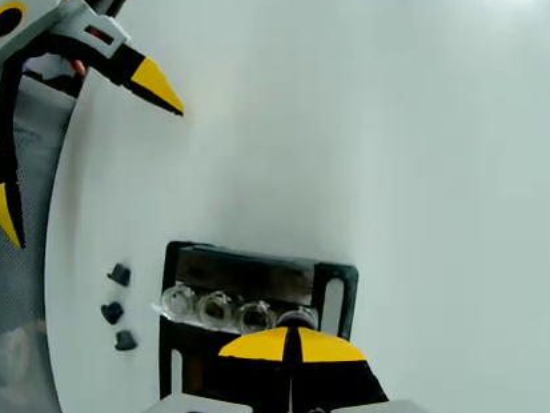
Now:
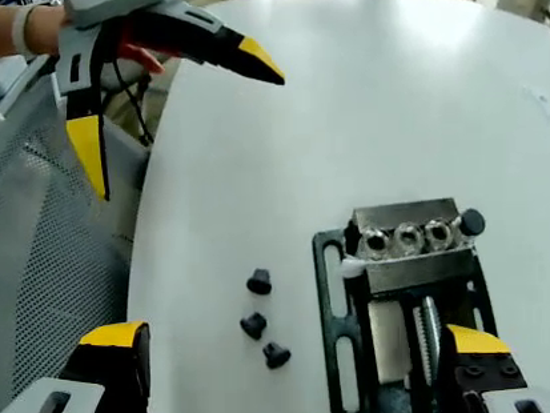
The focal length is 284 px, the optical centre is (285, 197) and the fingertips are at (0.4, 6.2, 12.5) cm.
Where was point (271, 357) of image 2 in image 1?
[120, 344]
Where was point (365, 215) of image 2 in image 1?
[190, 262]
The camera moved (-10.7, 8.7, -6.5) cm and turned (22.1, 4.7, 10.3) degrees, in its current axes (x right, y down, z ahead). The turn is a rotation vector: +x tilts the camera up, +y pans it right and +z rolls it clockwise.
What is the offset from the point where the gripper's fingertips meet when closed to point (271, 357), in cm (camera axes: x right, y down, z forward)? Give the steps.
Same point in image 1: (120, 344)
Lens distortion: too large to triangulate
Depth ≈ 16.8 cm
Right of the camera ≈ -0.9 cm
Down from the camera ≈ 10.7 cm
Offset = (right, down, depth) − fingertips = (-0.9, 10.7, 16.8) − (0.4, 6.2, 12.5) = (-1.3, 4.5, 4.3) cm
Would the fingertips close on that exact spot? no
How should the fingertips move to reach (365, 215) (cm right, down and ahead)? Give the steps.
Same point in image 1: (190, 262)
Lens distortion: small
Corrected for the turn = (190, 262) rotated by (-22.1, -4.7, -10.3) degrees = (168, 425)
Parallax in y = 425 − 215 = 210 px
Pixels from centre = 425 − 197 = 228 px
Depth = (focal length × move down − pixels from centre × move ahead) ÷ parallax = (284 × 8.7 − 228 × (-6.5)) ÷ 210 = (2470.8 − (-1482)) ÷ 210 = 3952.8 ÷ 210 = 18.8 cm
Right of the camera ≈ 5.5 cm
Down from the camera ≈ 1.2 cm
Offset = (right, down, depth) − fingertips = (5.5, 1.2, 18.8) − (0.4, 6.2, 12.5) = (5.1, -5.0, 6.3) cm
Would the fingertips close on that exact spot? no
